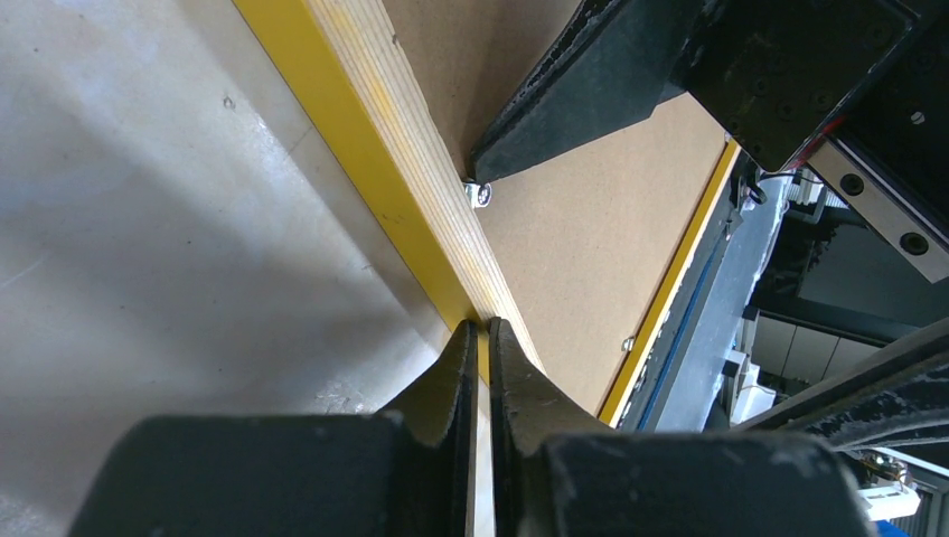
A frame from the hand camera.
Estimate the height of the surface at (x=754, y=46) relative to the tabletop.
About 0.063 metres
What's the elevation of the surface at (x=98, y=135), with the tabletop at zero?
About 0.000 metres
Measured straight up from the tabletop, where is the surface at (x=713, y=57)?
About 0.051 metres
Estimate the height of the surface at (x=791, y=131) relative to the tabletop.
About 0.076 metres
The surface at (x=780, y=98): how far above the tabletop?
About 0.072 metres
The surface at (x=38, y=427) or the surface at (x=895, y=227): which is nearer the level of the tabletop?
The surface at (x=38, y=427)
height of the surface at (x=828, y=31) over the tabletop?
About 0.079 metres
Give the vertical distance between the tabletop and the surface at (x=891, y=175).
About 0.100 metres
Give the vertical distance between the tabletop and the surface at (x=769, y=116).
About 0.070 metres
